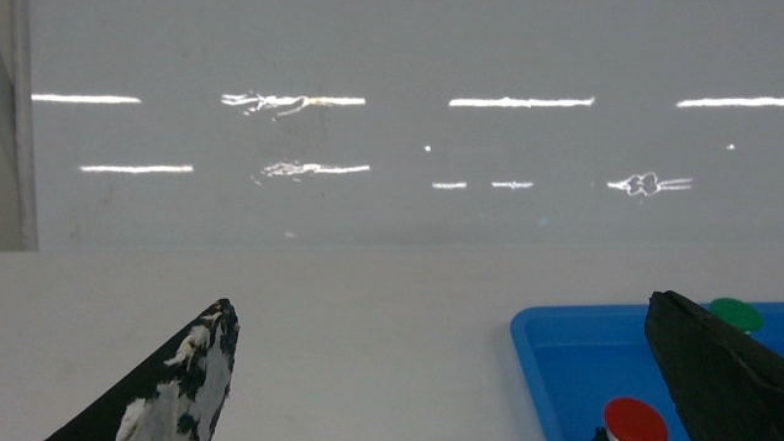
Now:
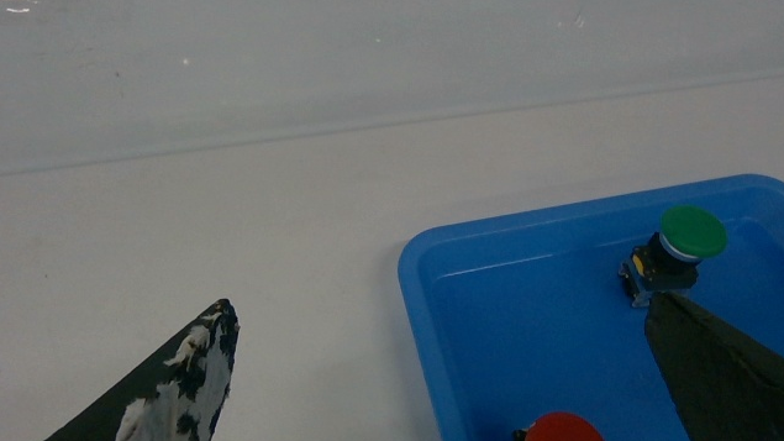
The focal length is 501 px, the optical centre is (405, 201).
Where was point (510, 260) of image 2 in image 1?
[596, 340]
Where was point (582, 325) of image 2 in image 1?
[655, 391]
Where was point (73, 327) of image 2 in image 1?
[281, 345]
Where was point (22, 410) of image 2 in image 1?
[250, 388]
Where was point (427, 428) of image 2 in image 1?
[531, 440]
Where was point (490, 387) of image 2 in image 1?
[580, 420]
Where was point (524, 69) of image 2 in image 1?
[607, 218]
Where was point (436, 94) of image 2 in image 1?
[538, 230]
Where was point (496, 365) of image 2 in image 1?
[585, 407]
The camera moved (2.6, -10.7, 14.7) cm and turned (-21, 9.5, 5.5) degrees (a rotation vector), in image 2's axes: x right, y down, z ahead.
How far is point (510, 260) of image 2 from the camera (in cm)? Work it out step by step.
Same point in image 1: (596, 340)
Lens distortion: small
Without the rotation = (596, 340) rotated by (21, -9.5, -5.5) degrees = (504, 137)
Parallax in y = 137 − 260 = -123 px
Pixels from centre = 137 − 201 = -64 px
Depth = (focal length × move down − pixels from centre × move ahead) / parallax = (501 × (-10.7) − (-64) × 14.7) / (-123) = (-5360.7 − (-940.8)) / (-123) = -4419.9 / (-123) = 35.9 cm
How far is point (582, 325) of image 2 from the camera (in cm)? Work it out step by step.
Same point in image 1: (655, 391)
Lens distortion: small
Without the rotation = (655, 391) rotated by (21, -9.5, -5.5) degrees = (554, 176)
Parallax in y = 176 − 325 = -149 px
Pixels from centre = 176 − 201 = -25 px
Depth = (focal length × move down − pixels from centre × move ahead) / parallax = (501 × (-10.7) − (-25) × 14.7) / (-149) = (-5360.7 − (-367.5)) / (-149) = -4993.2 / (-149) = 33.5 cm
